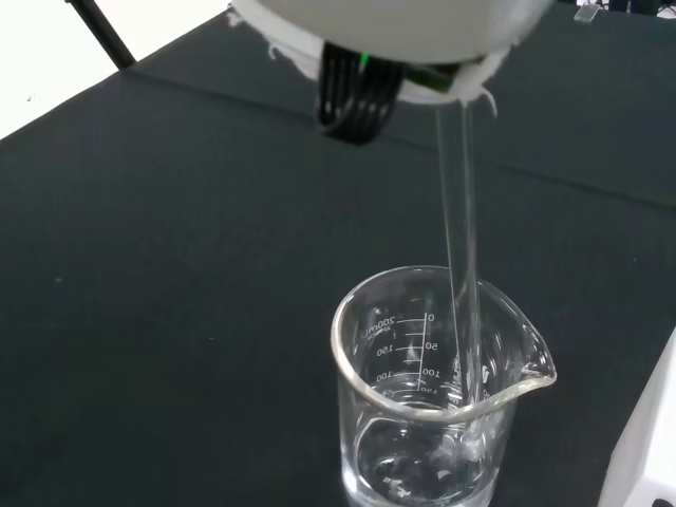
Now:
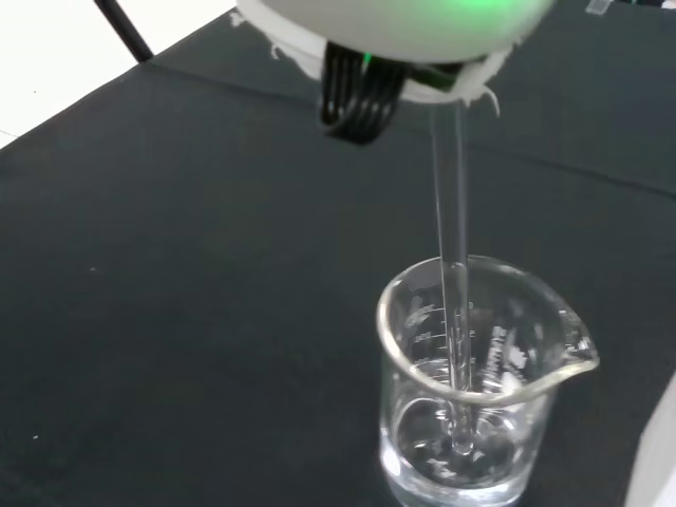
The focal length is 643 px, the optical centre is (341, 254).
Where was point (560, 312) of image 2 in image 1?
[522, 326]
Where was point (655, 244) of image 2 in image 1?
[632, 255]
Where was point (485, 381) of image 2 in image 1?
[449, 394]
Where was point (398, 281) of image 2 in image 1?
[352, 295]
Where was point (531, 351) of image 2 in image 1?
[492, 365]
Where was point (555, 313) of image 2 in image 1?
[518, 327]
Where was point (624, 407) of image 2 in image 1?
[595, 422]
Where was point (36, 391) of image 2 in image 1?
out of view
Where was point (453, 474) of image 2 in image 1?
[409, 494]
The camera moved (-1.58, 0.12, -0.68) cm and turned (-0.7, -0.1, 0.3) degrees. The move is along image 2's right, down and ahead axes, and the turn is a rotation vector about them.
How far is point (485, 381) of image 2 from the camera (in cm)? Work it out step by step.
Match in image 1: (449, 394)
Lens distortion: small
Corrected for the turn = (449, 394) rotated by (0.7, 0.1, -0.3) degrees = (451, 385)
Parallax in x = 451 - 485 = -34 px
Pixels from centre = 451 - 341 = 110 px
Depth = (focal length × move right - pixels from centre × move ahead) / parallax = (643 × (-1.58) - 110 × (-0.68)) / (-34) = (-1015.94 - (-74.8)) / (-34) = -941.14 / (-34) = 27.7 cm
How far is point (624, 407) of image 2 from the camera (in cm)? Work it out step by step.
Match in image 1: (595, 422)
Lens distortion: small
Corrected for the turn = (595, 422) rotated by (0.7, 0.1, -0.3) degrees = (596, 412)
Parallax in x = 596 - 624 = -28 px
Pixels from centre = 596 - 341 = 255 px
Depth = (focal length × move right - pixels from centre × move ahead) / parallax = (643 × (-1.58) - 255 × (-0.68)) / (-28) = (-1015.94 - (-173.4)) / (-28) = -842.54 / (-28) = 30.1 cm
